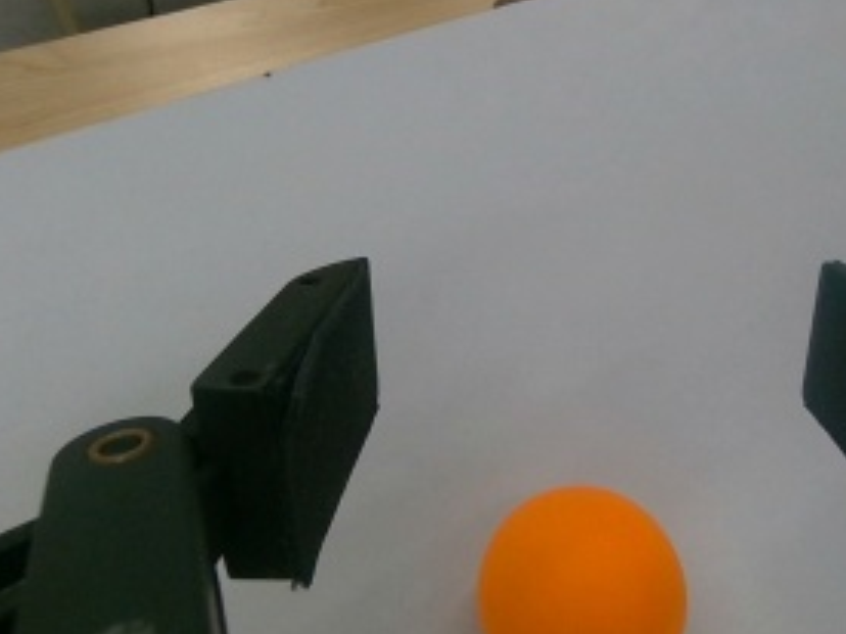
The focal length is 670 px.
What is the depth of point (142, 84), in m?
0.29
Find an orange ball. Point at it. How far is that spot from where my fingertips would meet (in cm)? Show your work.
Where the fingertips would meet: pixel (583, 309), depth ≈ 11.2 cm
Orange ball: pixel (580, 577), depth ≈ 11.6 cm
Ahead = object depth − fingertip depth = 11.6 − 11.2 = 0.4 cm
Right of the fingertips ≈ 0.0 cm
Down from the fingertips ≈ 4.7 cm
Straight-line distance = √(ahead² + right² + down²) = √(0.4² + 0.0² + 4.7²) = 4.7 cm
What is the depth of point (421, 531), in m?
0.15
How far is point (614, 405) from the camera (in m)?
0.18
